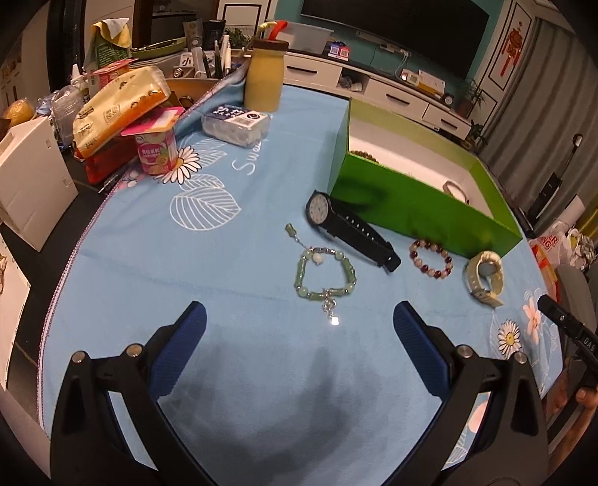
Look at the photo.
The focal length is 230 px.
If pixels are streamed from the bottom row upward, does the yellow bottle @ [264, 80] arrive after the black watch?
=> Yes.
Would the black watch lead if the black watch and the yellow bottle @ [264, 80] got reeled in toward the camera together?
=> Yes.
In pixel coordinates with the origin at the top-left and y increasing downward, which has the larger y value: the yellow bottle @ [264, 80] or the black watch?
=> The black watch.
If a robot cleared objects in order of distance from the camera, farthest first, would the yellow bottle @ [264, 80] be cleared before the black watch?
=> Yes.
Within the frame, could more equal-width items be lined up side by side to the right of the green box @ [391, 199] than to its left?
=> No.
